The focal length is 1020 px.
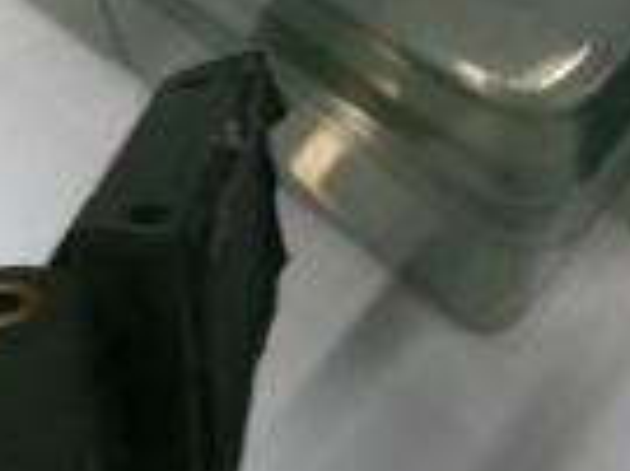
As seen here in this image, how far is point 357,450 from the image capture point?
0.12 metres

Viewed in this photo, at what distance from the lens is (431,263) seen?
0.389 ft

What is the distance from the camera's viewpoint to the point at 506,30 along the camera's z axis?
0.302 ft

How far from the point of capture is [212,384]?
0.08 metres

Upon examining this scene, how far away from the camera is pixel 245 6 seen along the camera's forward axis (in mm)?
103

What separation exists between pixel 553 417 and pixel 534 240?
3.3 centimetres

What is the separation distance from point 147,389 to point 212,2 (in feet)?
0.15

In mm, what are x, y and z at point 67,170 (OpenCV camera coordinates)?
(-33, -9, 141)

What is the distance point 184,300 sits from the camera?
0.247 feet

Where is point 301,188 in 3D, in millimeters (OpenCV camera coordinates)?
(-1, -6, 130)

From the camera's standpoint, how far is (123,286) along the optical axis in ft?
0.25

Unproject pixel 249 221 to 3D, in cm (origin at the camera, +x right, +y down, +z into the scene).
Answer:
(-0.5, -0.1, 8.8)

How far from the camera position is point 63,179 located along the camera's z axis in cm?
14.0

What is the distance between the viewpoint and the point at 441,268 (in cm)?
11.8

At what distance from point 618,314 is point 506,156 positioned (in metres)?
0.05

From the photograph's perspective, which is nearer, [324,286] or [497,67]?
[497,67]

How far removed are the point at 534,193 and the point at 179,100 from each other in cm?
3.3

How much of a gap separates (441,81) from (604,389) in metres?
0.05
